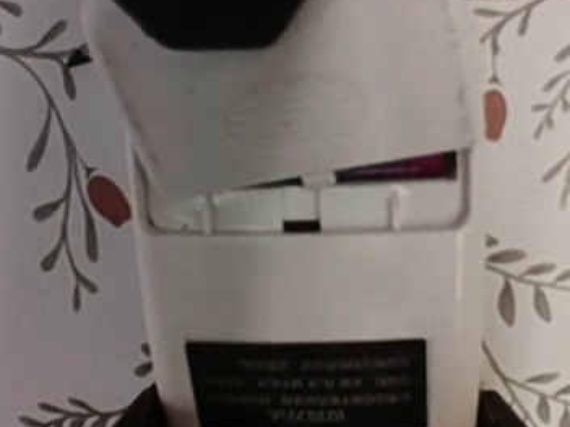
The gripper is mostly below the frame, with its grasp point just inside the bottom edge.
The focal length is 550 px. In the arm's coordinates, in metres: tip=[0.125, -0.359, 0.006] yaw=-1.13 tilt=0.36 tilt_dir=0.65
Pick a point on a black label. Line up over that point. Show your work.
Black label: pixel (364, 388)
Where the gripper would land: (320, 418)
Error right in the picture ≈ 0.007 m
Error up in the picture ≈ 0.015 m
Picture right, in the arm's axes = (cos(yaw), sin(yaw)) = (cos(-1.13), sin(-1.13)) = (0.427, -0.904)
Picture up, in the arm's axes = (-sin(yaw), cos(yaw)) = (0.904, 0.427)
Move = error right × picture right + error up × picture up = 0.007 × (0.427, -0.904) + 0.015 × (0.904, 0.427) = (0.017, 0.000) m
Target = tip + move = (0.125, -0.359) + (0.017, 0.000) = (0.142, -0.359) m
Distance to move = √(0.017² + 0.000²) = 0.017 m
Lined up to begin with (within 0.02 m)? 0.017 < 0.02, so yes
